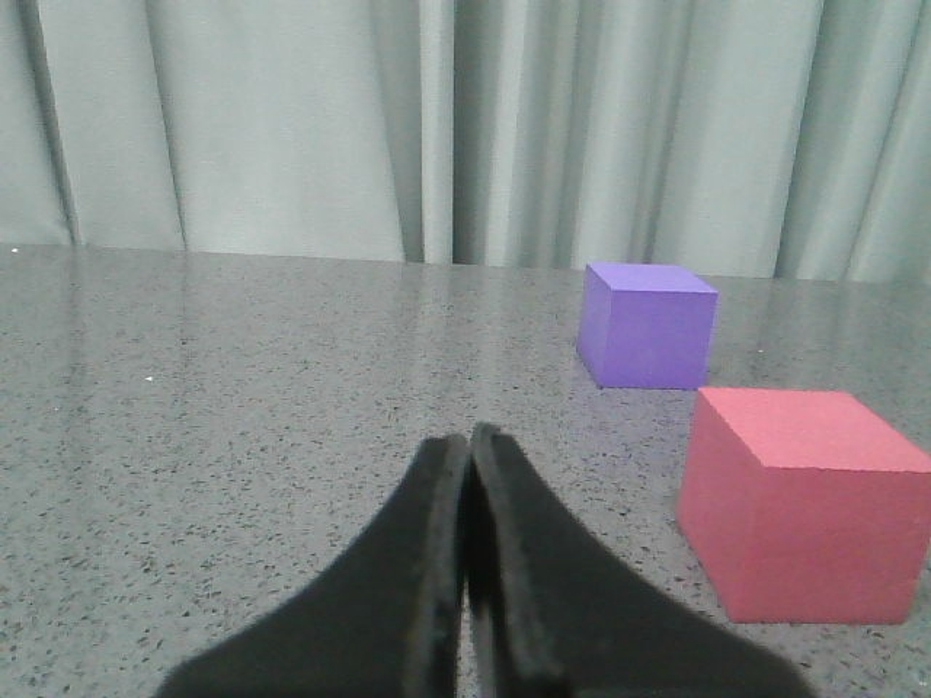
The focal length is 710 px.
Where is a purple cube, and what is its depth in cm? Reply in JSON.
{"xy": [648, 313], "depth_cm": 40.0}
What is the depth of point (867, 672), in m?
0.220
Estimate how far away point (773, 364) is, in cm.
46.6
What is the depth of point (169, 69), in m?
0.603
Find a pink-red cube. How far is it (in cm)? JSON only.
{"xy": [803, 512], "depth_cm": 22.5}
